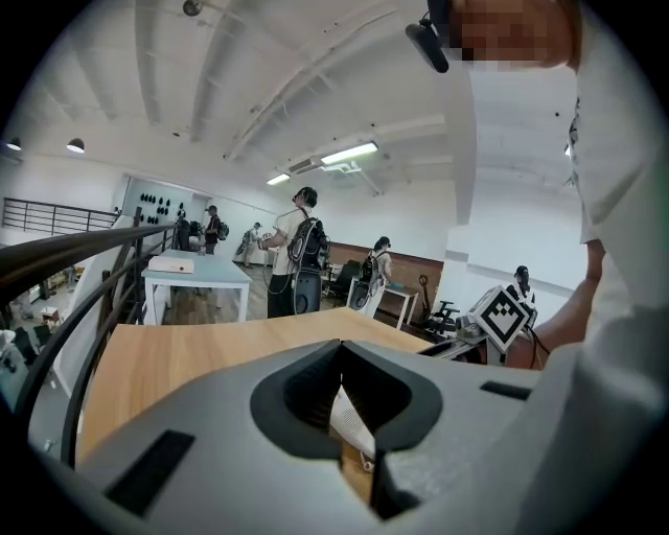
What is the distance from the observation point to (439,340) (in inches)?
85.83

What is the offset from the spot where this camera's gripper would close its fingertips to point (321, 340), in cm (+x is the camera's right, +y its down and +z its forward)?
(-7.1, 26.0, 49.7)

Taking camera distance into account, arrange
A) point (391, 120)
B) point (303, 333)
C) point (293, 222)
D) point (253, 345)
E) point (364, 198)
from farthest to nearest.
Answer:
point (364, 198), point (391, 120), point (293, 222), point (303, 333), point (253, 345)

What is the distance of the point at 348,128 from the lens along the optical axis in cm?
234.4

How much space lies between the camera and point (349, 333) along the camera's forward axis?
714 millimetres

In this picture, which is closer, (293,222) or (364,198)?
(293,222)

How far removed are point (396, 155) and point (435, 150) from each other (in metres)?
0.72

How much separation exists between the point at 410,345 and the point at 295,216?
1230mm

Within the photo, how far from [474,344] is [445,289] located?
9.733ft

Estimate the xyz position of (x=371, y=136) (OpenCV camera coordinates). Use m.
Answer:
(0.602, -2.216, 2.275)

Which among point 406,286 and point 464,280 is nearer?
point 464,280

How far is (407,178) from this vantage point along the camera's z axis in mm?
3103

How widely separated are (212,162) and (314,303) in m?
5.68

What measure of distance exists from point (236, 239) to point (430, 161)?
19.161ft

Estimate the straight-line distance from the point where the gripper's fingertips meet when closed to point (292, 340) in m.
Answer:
0.54

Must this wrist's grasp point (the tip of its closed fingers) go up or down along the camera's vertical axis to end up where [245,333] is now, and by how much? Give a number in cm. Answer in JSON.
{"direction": "down", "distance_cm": 20.6}

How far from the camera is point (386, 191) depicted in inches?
137.56

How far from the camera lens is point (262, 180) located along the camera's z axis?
192.40 inches

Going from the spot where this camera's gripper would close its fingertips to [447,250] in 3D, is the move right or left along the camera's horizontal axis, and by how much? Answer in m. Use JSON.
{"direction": "right", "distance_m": 1.944}

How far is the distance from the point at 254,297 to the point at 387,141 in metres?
3.60

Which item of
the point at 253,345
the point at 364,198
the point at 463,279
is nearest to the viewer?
the point at 253,345

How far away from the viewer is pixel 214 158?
12.111 ft

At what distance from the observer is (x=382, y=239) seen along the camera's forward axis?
96.61 inches

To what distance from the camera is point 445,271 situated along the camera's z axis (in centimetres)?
253.8

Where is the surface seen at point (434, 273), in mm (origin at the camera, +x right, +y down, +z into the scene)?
(1940, 192, 2855)

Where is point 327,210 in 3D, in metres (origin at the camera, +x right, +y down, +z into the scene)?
(-0.275, -1.598, 4.596)

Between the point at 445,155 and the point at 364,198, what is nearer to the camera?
the point at 445,155
